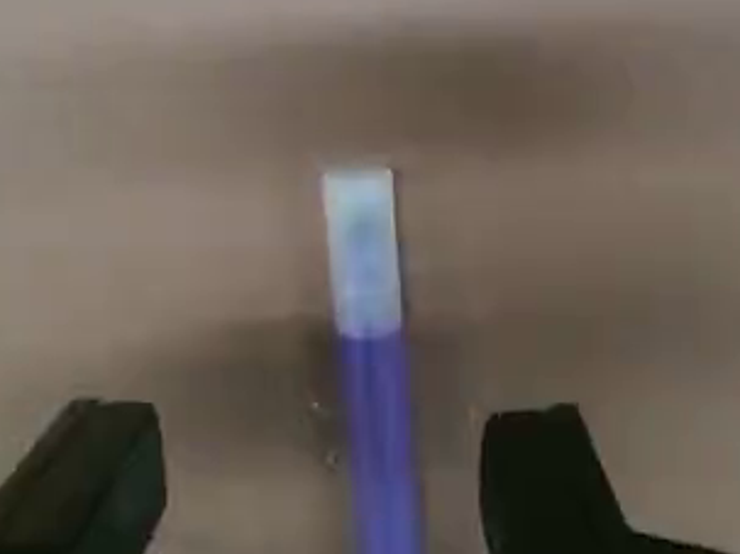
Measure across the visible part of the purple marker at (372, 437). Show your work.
Real size ≈ 1.4 cm
Opposite edges: (350, 439), (411, 434)
Size in the image = √((411 - 350)² + (439 - 434)²) = 61 px
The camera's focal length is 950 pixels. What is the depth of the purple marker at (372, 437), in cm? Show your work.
Depth = focal length × real size / size in the image = 950 × 1.4 / 61 = 21.8 cm
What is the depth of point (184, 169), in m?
0.216
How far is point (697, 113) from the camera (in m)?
0.213
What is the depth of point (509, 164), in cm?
21.6
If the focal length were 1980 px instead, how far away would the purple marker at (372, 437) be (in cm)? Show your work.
Depth = focal length × real size / size in the image = 1980 × 1.4 / 61 = 45.4 cm
